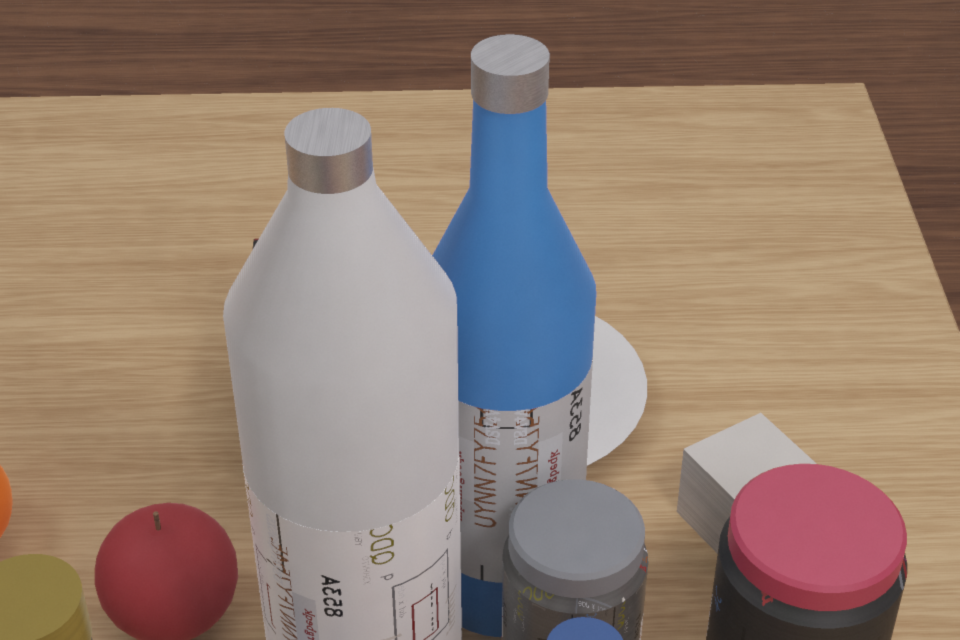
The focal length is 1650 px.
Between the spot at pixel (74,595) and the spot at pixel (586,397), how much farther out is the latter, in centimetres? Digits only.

29.9

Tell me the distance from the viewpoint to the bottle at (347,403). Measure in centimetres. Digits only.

59.5

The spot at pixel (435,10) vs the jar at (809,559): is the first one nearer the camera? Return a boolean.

False

